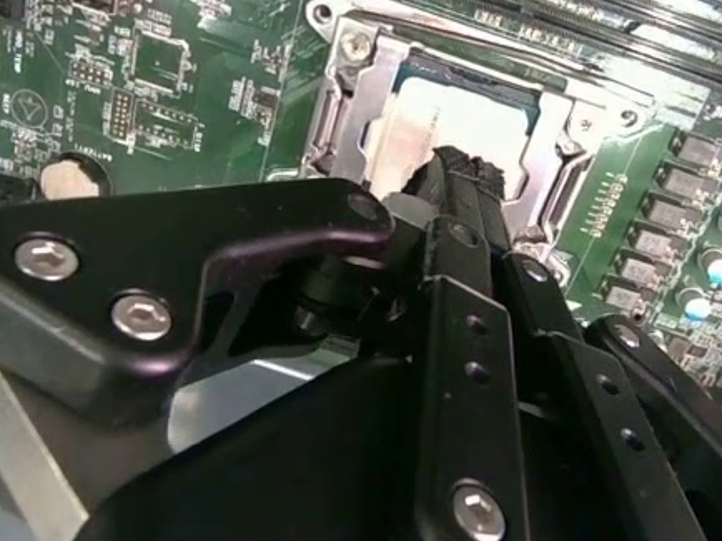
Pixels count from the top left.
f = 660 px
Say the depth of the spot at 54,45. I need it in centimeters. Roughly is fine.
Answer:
21 cm
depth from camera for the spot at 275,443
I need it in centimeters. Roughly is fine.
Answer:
7 cm
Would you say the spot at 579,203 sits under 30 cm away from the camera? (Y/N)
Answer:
Y
